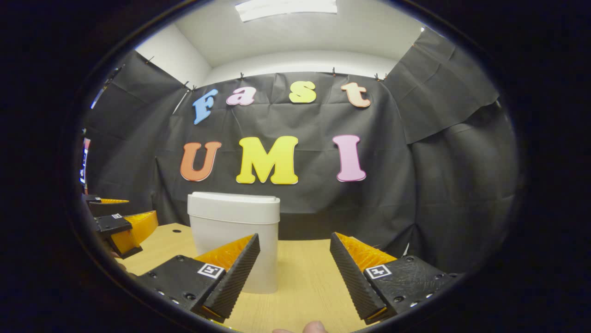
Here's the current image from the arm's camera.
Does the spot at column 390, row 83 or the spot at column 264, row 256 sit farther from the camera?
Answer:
spot at column 390, row 83
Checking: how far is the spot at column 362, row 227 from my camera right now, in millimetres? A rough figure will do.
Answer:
721
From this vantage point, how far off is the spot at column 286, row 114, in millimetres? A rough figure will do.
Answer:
886
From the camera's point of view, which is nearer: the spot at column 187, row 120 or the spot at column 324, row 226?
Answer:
spot at column 324, row 226
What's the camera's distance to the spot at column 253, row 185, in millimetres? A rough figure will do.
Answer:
793
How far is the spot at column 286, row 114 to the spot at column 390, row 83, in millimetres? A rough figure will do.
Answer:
819
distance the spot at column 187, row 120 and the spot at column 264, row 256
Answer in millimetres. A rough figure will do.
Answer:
1279
